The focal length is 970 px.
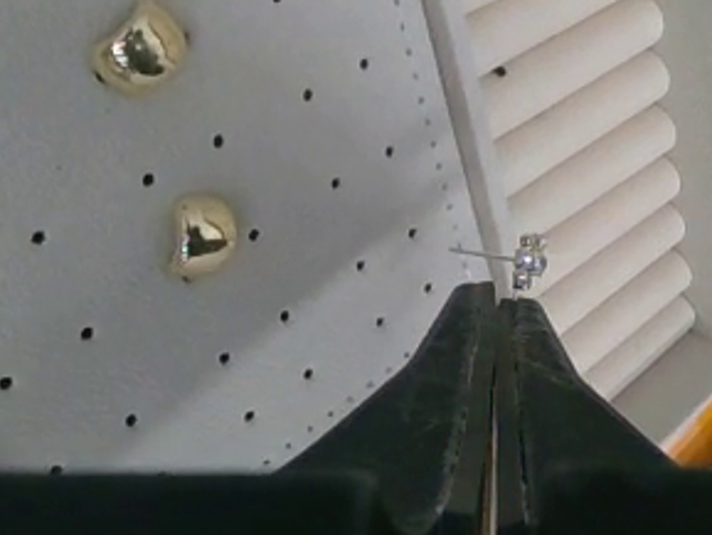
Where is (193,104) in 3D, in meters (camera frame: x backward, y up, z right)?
(-0.141, 0.023, -0.023)

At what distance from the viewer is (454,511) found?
0.217 ft

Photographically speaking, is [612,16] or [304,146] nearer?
[304,146]

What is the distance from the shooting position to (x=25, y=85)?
0.414 feet

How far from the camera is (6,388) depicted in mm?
137

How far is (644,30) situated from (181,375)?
0.395ft

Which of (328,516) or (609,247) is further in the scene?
(609,247)

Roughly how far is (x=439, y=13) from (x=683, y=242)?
10.6 centimetres

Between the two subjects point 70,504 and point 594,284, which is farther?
point 594,284

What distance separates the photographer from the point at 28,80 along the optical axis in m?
0.126

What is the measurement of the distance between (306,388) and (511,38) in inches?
2.99

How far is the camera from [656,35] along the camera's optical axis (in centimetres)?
20.2

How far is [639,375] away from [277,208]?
122 millimetres

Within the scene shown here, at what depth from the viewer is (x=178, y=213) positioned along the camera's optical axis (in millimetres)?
144

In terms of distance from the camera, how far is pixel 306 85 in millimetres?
151

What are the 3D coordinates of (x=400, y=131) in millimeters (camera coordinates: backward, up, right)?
(-166, 23, 8)

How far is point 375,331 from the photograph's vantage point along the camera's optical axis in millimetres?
175
